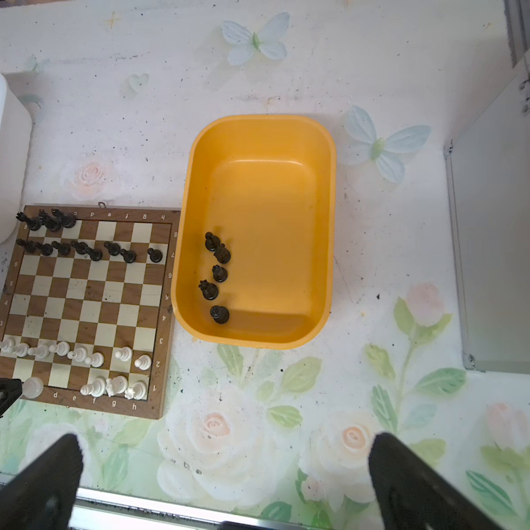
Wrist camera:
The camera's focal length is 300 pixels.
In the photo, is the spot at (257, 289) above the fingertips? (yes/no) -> Yes
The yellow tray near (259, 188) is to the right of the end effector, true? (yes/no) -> Yes
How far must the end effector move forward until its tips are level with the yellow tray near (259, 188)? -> About 0.336 metres
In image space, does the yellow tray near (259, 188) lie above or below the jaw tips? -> Above
